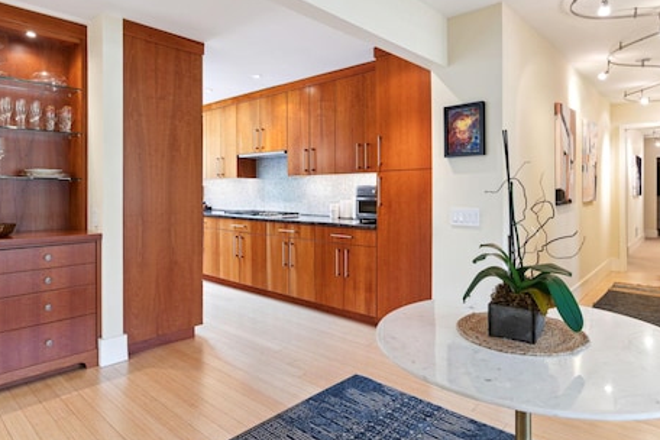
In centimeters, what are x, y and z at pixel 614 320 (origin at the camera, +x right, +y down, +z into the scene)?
(100, 35, 152)

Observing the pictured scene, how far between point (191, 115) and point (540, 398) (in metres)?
3.39

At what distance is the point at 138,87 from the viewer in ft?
10.8

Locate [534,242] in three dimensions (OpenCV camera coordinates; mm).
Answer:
(1653, 174, 3449)

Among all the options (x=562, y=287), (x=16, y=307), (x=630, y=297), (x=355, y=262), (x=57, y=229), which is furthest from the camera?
(x=630, y=297)

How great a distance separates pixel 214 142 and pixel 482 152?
13.7ft

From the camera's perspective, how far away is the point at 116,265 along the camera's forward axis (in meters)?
3.24

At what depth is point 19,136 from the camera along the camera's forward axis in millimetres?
3177

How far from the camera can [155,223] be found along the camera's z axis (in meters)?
3.48

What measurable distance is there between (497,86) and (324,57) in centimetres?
174

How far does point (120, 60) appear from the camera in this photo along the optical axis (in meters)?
3.16

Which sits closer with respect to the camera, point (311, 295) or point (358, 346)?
point (358, 346)

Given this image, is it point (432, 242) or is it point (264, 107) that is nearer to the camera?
point (432, 242)

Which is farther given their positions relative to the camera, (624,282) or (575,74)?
(624,282)

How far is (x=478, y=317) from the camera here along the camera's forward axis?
1.55m

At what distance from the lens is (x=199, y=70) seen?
368 centimetres

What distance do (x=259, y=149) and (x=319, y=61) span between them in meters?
1.62

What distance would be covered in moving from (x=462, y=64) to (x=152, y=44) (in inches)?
95.1

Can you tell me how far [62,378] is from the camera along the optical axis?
3031 millimetres

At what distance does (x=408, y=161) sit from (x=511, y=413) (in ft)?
6.46

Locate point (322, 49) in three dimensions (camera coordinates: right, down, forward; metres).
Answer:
(-0.07, -1.53, 3.75)

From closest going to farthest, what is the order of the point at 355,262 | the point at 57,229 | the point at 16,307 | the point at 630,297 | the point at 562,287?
the point at 562,287 < the point at 16,307 < the point at 57,229 < the point at 355,262 < the point at 630,297

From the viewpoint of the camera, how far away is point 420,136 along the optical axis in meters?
3.52
